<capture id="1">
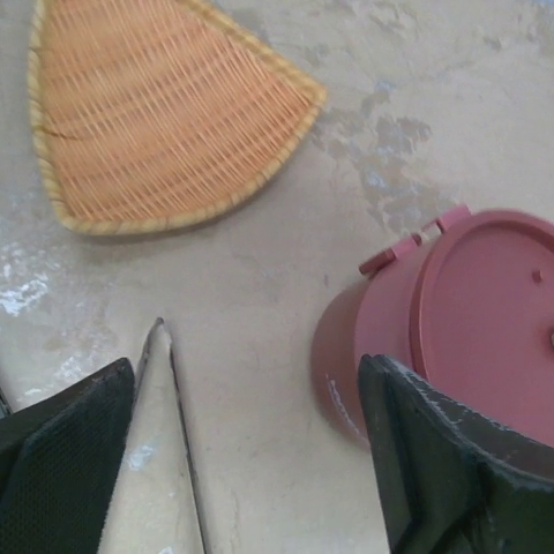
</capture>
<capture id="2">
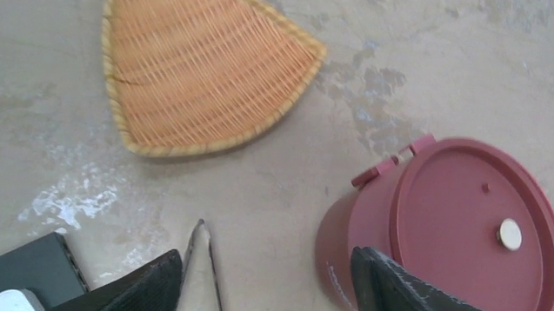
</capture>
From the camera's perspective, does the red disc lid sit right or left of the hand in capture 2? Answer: right
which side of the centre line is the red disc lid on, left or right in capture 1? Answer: right
